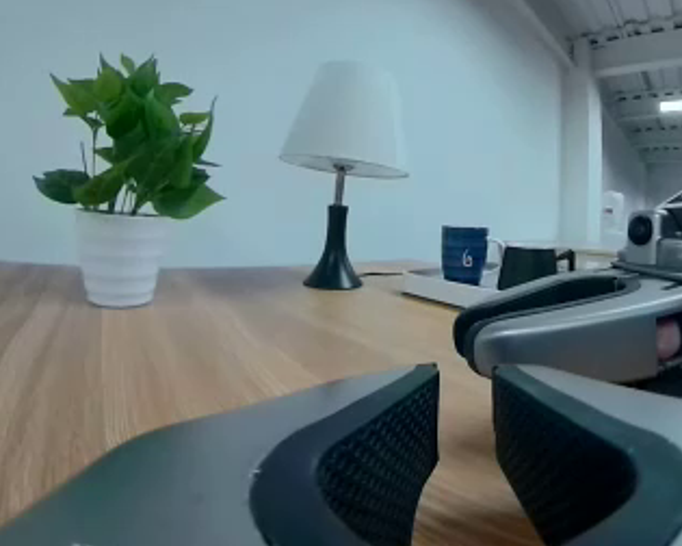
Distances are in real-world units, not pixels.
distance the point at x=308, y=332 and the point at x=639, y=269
29.1cm.
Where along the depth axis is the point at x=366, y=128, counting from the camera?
44.6cm.
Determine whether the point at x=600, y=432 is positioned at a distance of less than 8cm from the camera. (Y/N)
Y.
